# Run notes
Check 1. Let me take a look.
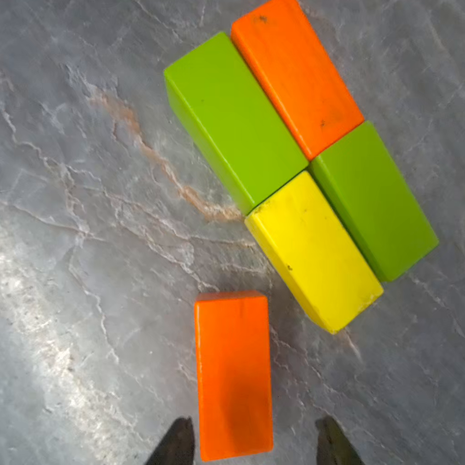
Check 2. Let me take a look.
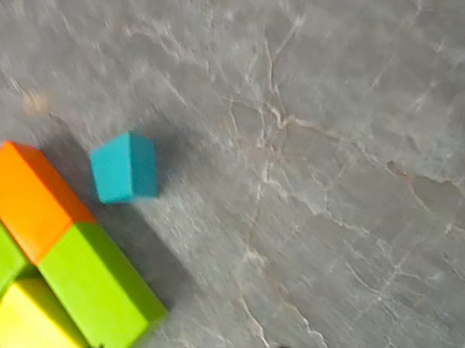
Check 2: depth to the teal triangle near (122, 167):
24 centimeters.
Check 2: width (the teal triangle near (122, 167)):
4 centimeters.
